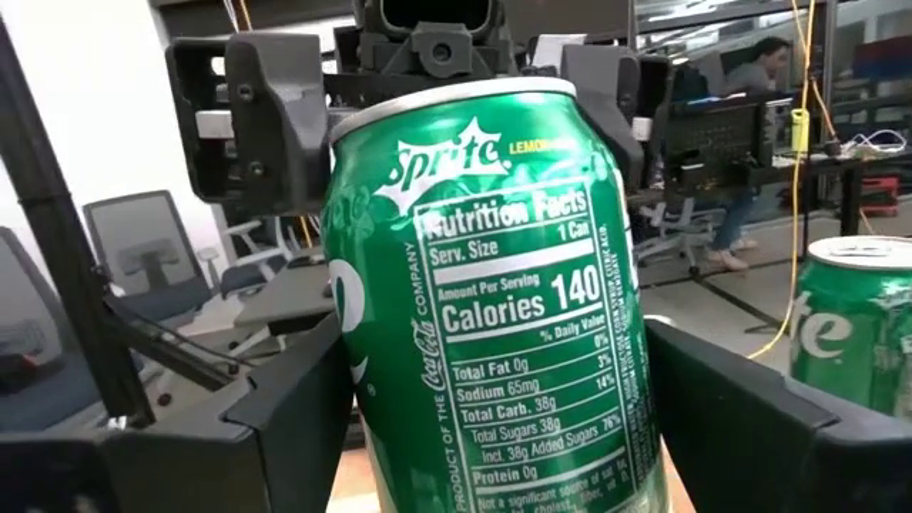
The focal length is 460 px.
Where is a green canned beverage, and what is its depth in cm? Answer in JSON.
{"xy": [476, 241], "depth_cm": 7.3}
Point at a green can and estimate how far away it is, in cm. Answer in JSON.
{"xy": [852, 301], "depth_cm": 21.8}
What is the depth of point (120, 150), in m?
2.920
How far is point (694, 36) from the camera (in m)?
3.295
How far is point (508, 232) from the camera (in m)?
0.073
